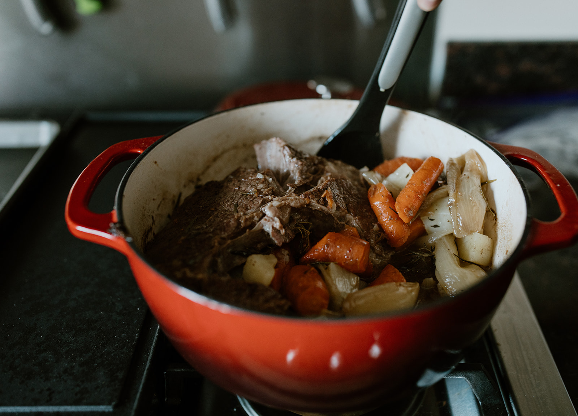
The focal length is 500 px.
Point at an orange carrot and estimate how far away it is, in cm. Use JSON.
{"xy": [340, 252], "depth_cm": 34.0}
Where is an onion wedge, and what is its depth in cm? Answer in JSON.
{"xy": [467, 192], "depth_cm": 36.4}
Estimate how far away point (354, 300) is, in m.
0.31
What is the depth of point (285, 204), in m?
0.35
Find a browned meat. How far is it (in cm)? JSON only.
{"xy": [263, 223], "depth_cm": 34.3}
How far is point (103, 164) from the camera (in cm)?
33.5
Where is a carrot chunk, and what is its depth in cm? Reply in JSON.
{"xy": [418, 188], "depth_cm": 37.6}
